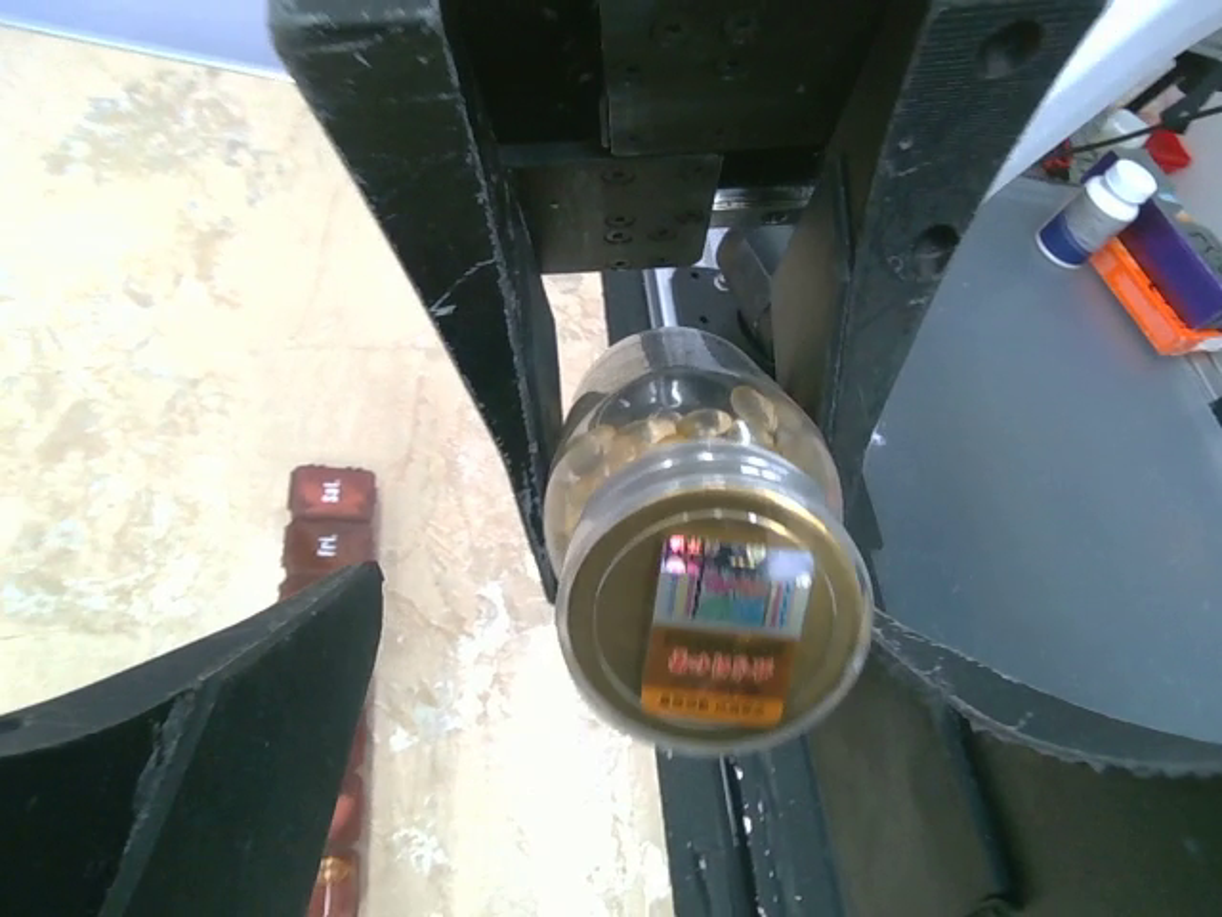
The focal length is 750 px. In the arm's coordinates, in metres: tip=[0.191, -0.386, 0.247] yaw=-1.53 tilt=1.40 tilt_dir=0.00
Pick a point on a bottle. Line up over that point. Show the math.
Bottle: pixel (707, 574)
Going straight down, the gripper lands at: (582, 587)
Offset right in the picture ≈ 0.004 m
Offset up in the picture ≈ -0.020 m
Picture right, in the arm's axes = (cos(yaw), sin(yaw)) = (cos(-1.53), sin(-1.53)) = (0.041, -0.999)
Picture up, in the arm's axes = (-sin(yaw), cos(yaw)) = (0.999, 0.041)
Move = offset right × picture right + offset up × picture up = 0.004 × (0.041, -0.999) + (-0.020) × (0.999, 0.041) = (-0.020, -0.005) m
Target = tip + move = (0.191, -0.386) + (-0.020, -0.005) = (0.171, -0.391) m
Distance to move = √((-0.020)² + (-0.005)²) = 0.021 m
Lined up already (within 0.02 m)? 0.021 ≥ 0.02, so no
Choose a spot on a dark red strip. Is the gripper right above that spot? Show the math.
Dark red strip: pixel (325, 545)
Going straight down, the gripper lands at: (582, 587)
Offset right in the picture ≈ -0.083 m
Offset up in the picture ≈ 0.093 m
Picture right, in the arm's axes = (cos(yaw), sin(yaw)) = (cos(-1.53), sin(-1.53)) = (0.041, -0.999)
Picture up, in the arm's axes = (-sin(yaw), cos(yaw)) = (0.999, 0.041)
Move = offset right × picture right + offset up × picture up = -0.083 × (0.041, -0.999) + 0.093 × (0.999, 0.041) = (0.090, 0.087) m
Target = tip + move = (0.191, -0.386) + (0.090, 0.087) = (0.281, -0.299) m
Distance to move = √(0.090² + 0.087²) = 0.125 m
Lined up (within 0.02 m)? 0.125 ≥ 0.02, so no
